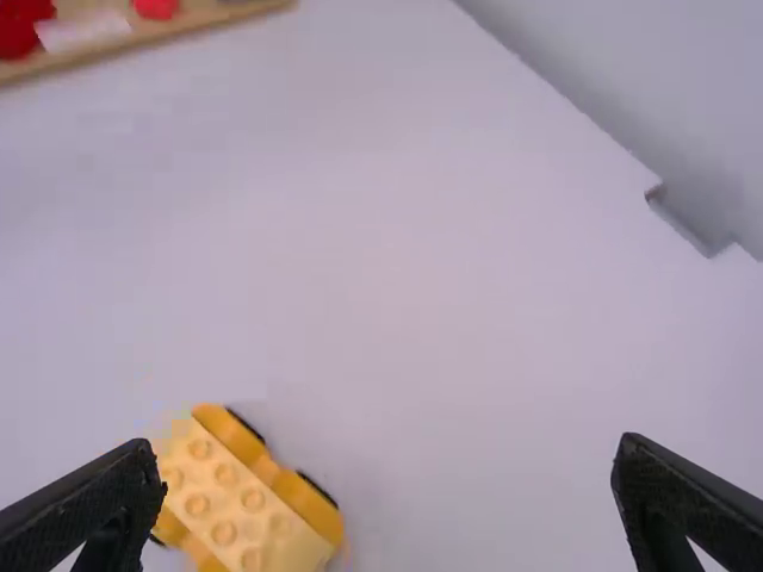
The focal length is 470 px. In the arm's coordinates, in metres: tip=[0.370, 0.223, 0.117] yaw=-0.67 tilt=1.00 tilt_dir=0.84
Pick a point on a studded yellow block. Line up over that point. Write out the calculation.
Studded yellow block: pixel (242, 513)
Going straight down, the gripper lands at: (359, 525)
Gap right in the picture ~ -0.049 m
Gap up in the picture ~ 0.001 m
Picture right, in the arm's axes = (cos(yaw), sin(yaw)) = (cos(-0.67), sin(-0.67)) = (0.784, -0.621)
Picture up, in the arm's axes = (-sin(yaw), cos(yaw)) = (0.621, 0.784)
Move = gap right * picture right + gap up * picture up = -0.049 * (0.784, -0.621) + 0.001 * (0.621, 0.784) = (-0.038, 0.031) m
Goal = tip + move = (0.370, 0.223) + (-0.038, 0.031) = (0.332, 0.254) m
Distance to move = sqrt((-0.038)**2 + 0.031**2) = 0.049 m
Already lined up (within 0.02 m)? 0.049 >= 0.02, so no
